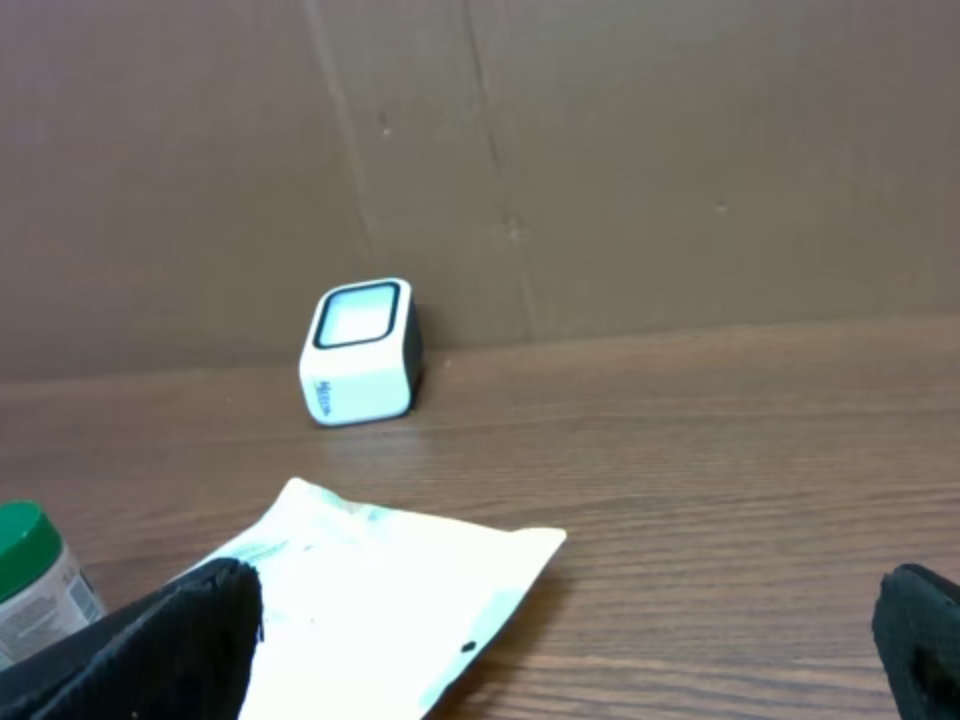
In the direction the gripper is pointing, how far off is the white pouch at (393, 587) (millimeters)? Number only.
180
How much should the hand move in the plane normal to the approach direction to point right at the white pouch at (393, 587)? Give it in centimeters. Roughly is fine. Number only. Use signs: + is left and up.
(9, -17)
